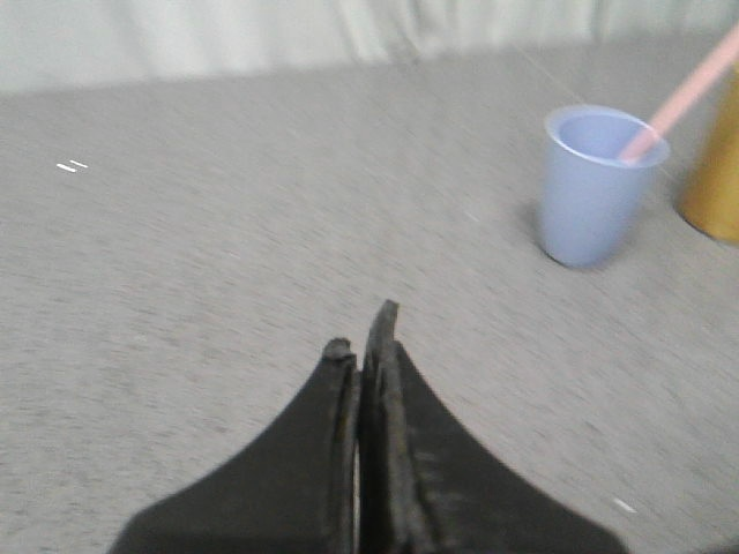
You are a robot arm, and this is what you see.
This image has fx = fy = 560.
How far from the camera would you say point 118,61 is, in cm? 69
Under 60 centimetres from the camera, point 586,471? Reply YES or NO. YES
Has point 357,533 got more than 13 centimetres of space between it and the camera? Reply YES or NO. NO
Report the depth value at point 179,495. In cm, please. 6
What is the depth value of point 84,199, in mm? 523
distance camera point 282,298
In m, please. 0.43
